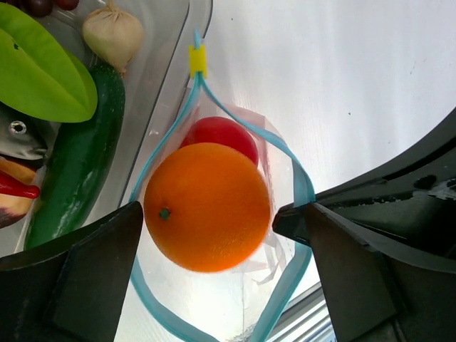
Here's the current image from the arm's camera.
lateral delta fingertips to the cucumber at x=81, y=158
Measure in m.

Left: 0.113 metres.

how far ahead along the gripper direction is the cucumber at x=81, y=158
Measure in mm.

65 millimetres.

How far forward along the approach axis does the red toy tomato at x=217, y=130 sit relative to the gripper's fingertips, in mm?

107 millimetres.

